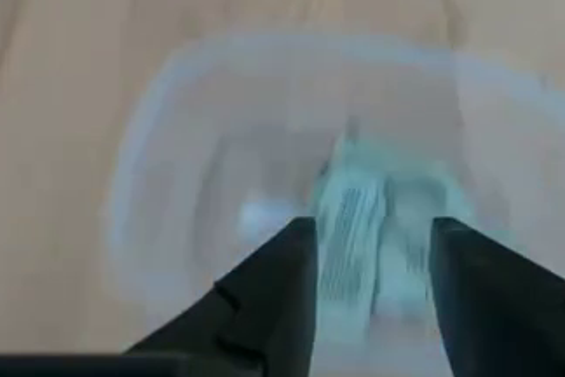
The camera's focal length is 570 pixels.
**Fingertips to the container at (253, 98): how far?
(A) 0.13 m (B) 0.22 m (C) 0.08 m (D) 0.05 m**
(A)

